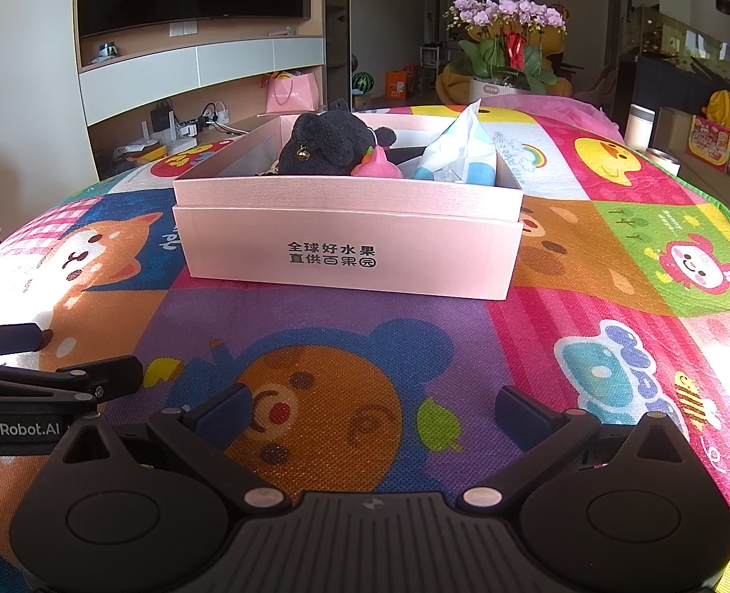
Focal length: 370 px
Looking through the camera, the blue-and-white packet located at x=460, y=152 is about 21.0 cm away.
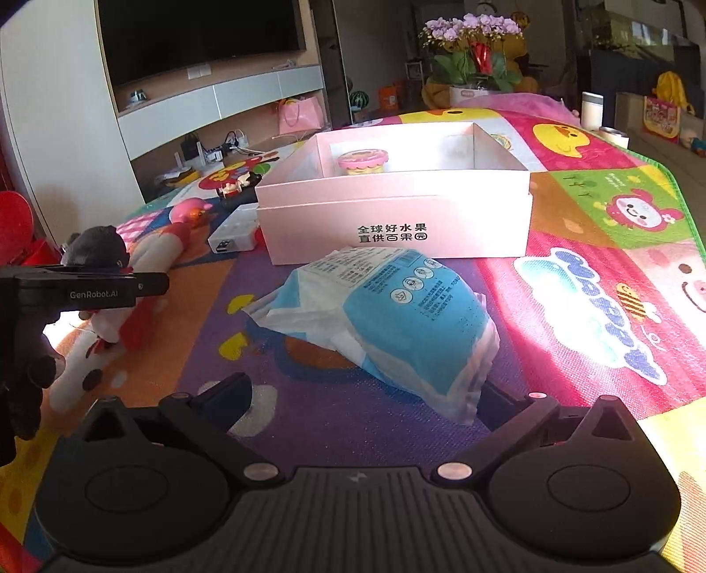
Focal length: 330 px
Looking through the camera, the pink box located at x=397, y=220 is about 22.0 cm away.
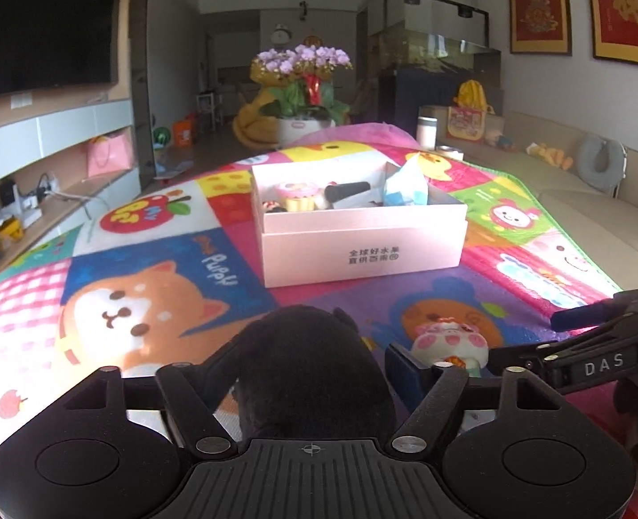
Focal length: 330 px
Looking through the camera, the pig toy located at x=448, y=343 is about 18.1 cm away.
